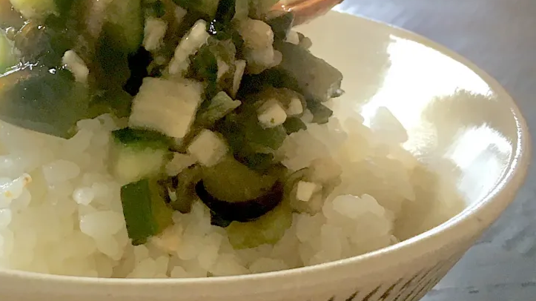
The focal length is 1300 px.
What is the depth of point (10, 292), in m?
0.195
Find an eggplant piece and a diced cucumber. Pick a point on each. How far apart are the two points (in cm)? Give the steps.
Eggplant piece: at (38, 99), depth ≈ 23.5 cm
Diced cucumber: at (166, 106), depth ≈ 23.8 cm
Gap in the image plane ≈ 2.3 cm
Depth gap = 23.8 - 23.5 = 0.3 cm
Straight-line distance = √(gap in the image plane² + depth gap²) = √(2.3² + 0.3²) = 2.3 cm
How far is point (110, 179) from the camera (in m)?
0.244
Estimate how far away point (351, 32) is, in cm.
32.4
